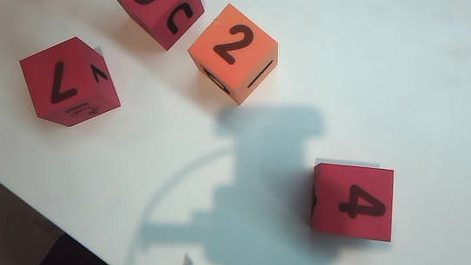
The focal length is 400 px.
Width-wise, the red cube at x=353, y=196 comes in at 0.05m.
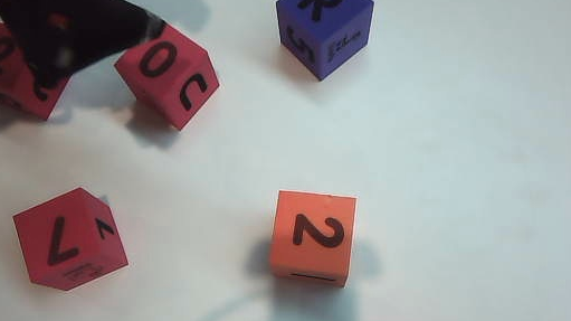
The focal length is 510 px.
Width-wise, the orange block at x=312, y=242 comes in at 0.05m.
